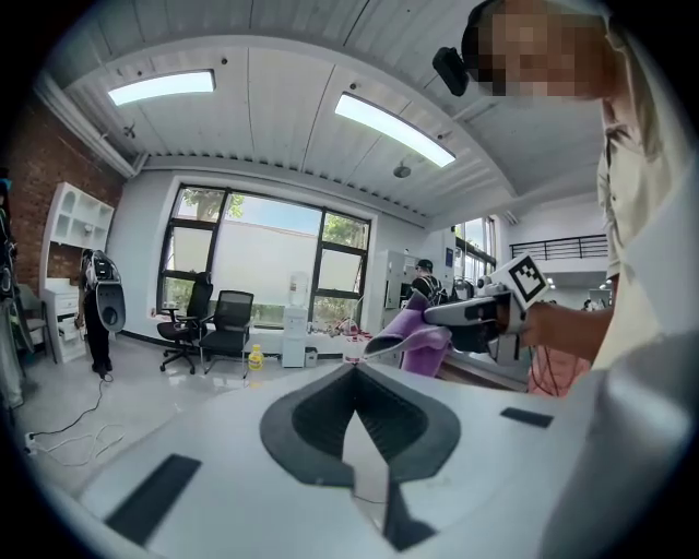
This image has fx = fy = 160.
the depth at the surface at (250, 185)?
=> Maybe 214cm.
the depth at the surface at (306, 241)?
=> Maybe 280cm.
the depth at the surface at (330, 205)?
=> Maybe 279cm.
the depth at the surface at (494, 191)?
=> Maybe 186cm.
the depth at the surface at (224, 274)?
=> Maybe 225cm.
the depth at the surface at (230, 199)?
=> Maybe 225cm.
